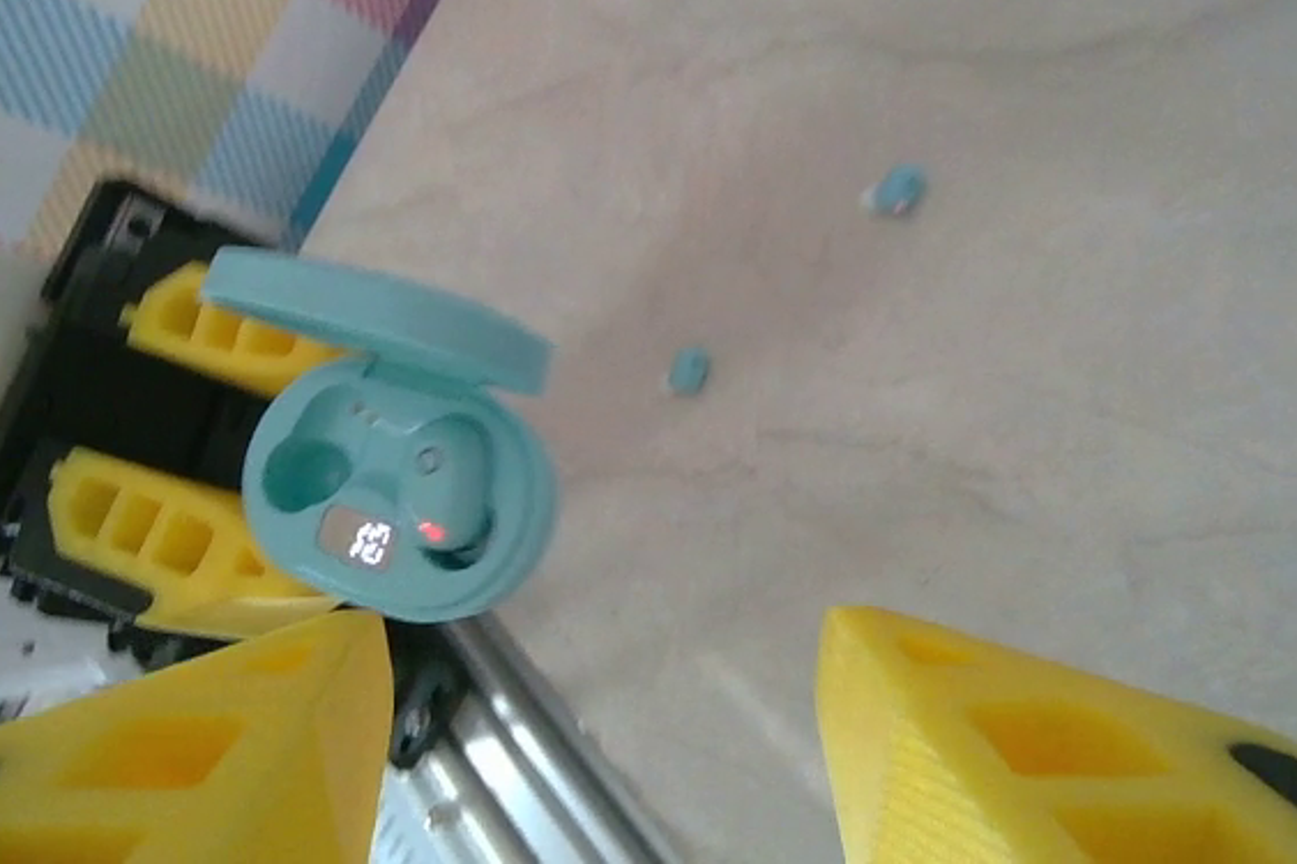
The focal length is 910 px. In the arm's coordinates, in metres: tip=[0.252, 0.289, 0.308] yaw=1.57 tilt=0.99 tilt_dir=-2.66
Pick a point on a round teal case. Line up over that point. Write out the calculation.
Round teal case: pixel (399, 489)
Going straight down, the gripper lands at: (1091, 663)
Offset right in the picture ~ -0.057 m
Offset up in the picture ~ 0.028 m
Picture right, in the arm's axes = (cos(yaw), sin(yaw)) = (cos(1.57), sin(1.57)) = (0.001, 1.000)
Picture up, in the arm's axes = (-sin(yaw), cos(yaw)) = (-1.000, 0.001)
Move = offset right * picture right + offset up * picture up = -0.057 * (0.001, 1.000) + 0.028 * (-1.000, 0.001) = (-0.028, -0.057) m
New position = tip + move = (0.252, 0.289) + (-0.028, -0.057) = (0.224, 0.232) m
Distance to move = sqrt((-0.028)**2 + (-0.057)**2) = 0.064 m
Lined up before moving (within 0.02 m)? 0.064 >= 0.02, so no
